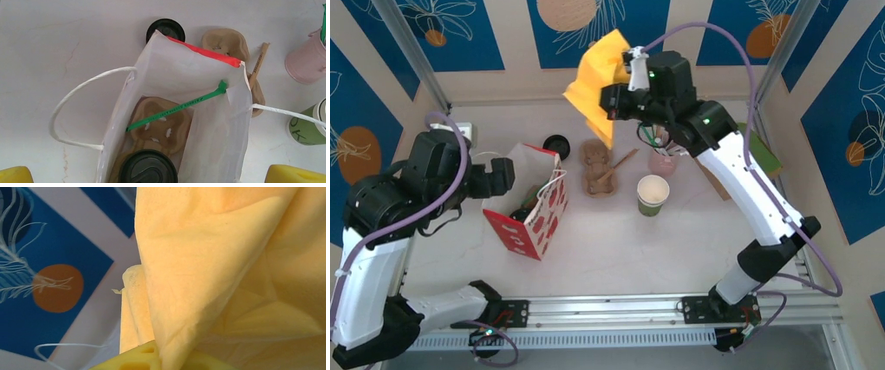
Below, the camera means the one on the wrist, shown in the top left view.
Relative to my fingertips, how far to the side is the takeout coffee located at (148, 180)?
Right by 0.1 in.
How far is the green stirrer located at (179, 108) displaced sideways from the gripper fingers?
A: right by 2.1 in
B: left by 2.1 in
A
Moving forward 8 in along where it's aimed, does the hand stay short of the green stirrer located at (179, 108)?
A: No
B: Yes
B
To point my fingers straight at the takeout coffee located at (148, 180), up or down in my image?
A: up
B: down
B
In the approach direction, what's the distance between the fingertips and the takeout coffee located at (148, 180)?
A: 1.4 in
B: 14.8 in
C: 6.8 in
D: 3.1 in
C
